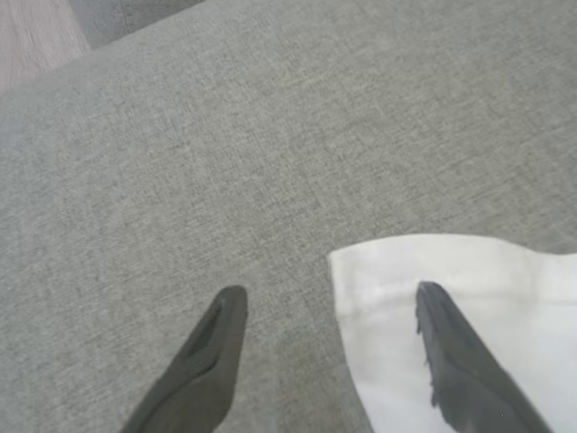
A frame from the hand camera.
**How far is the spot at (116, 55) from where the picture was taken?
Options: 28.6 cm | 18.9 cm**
18.9 cm

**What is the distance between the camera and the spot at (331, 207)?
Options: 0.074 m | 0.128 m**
0.128 m

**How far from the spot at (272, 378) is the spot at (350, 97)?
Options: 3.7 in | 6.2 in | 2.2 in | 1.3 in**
3.7 in

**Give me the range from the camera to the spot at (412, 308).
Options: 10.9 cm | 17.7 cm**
10.9 cm

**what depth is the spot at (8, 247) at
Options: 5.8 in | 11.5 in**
5.8 in

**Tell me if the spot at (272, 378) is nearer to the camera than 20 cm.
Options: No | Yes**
Yes

